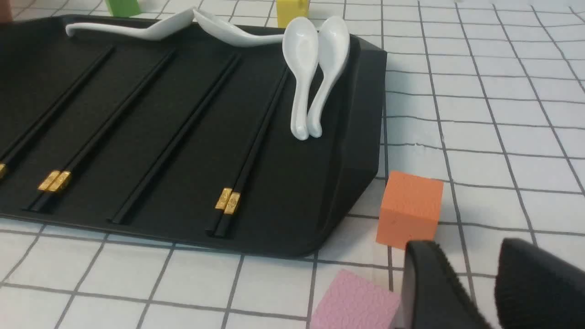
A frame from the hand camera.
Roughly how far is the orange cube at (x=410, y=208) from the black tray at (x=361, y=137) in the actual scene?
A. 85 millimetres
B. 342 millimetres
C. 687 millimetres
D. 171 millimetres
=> A
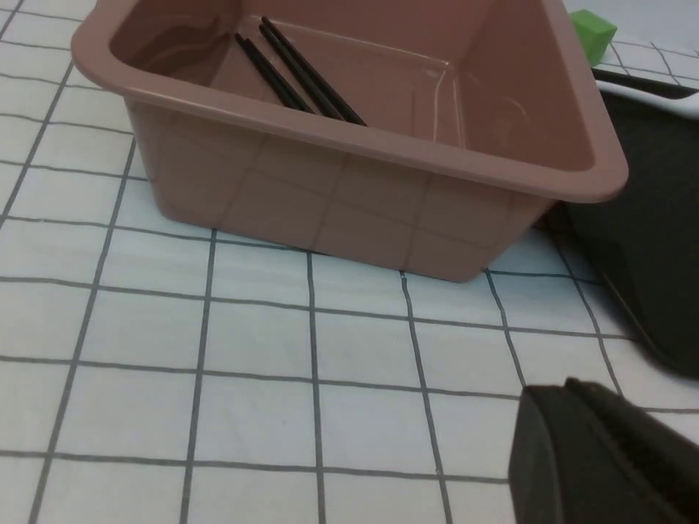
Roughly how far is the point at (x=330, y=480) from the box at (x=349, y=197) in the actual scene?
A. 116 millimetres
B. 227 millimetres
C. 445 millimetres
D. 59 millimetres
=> A
